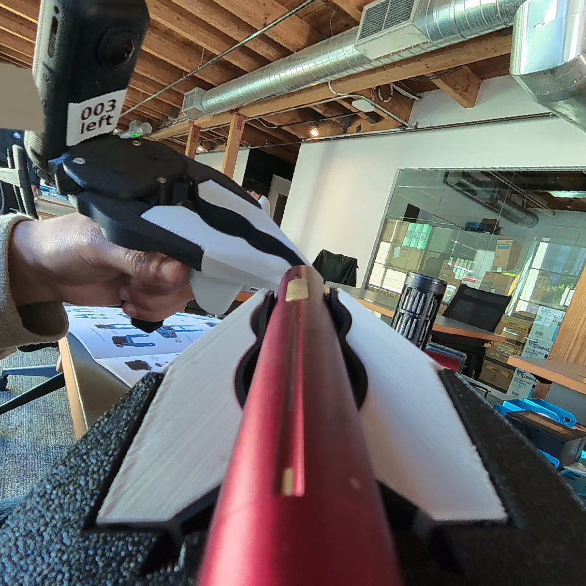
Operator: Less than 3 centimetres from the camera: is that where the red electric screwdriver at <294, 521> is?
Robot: No
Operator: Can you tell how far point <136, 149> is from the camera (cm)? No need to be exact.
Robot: The camera is 26 centimetres from point <136, 149>.
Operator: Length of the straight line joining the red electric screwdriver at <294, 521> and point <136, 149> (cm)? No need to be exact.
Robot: Best guess: 26 centimetres.
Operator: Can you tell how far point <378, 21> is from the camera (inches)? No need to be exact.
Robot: 137 inches from the camera.
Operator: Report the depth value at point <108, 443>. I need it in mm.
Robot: Depth: 74 millimetres.
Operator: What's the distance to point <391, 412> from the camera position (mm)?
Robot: Its depth is about 79 millimetres.
